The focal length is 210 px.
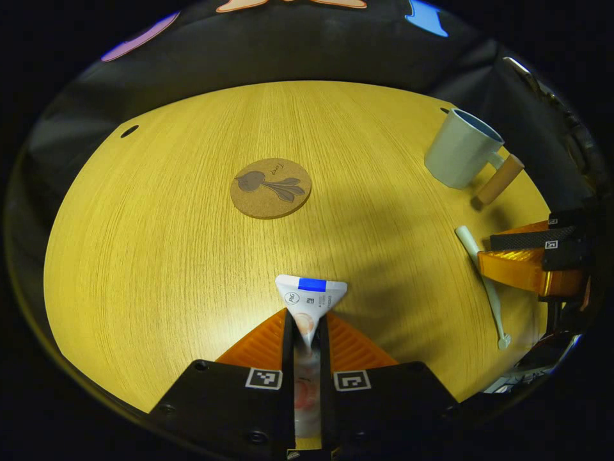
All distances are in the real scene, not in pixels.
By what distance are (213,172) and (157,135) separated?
0.22 m

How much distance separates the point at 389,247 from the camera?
0.573ft

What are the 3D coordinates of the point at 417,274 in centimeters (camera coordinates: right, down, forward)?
(10.0, 4.5, 16.2)

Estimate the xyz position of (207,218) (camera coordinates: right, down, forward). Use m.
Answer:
(-0.098, -0.014, 0.186)

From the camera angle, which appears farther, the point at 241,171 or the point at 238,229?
the point at 241,171

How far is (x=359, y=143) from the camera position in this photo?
243mm

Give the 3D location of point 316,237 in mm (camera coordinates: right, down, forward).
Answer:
(9, 7, 178)

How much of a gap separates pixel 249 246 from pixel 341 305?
9.6 cm

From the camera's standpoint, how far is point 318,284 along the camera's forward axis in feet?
0.44

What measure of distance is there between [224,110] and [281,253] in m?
0.33

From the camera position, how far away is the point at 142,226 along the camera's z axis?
17.8cm

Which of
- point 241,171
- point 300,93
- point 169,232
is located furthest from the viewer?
point 300,93

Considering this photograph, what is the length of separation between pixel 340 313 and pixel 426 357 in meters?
0.10

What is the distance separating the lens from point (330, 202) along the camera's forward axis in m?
0.20

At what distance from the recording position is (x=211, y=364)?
0.206 ft

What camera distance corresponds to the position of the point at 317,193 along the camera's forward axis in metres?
0.20

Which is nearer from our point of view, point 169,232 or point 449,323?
point 449,323

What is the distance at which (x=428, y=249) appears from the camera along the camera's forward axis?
0.17m

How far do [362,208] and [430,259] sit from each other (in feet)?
0.29

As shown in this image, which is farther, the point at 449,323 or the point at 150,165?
the point at 150,165

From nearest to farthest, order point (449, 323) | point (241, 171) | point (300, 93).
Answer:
point (449, 323)
point (241, 171)
point (300, 93)

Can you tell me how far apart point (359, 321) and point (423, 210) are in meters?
0.14

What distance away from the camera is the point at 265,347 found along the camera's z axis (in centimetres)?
8.7
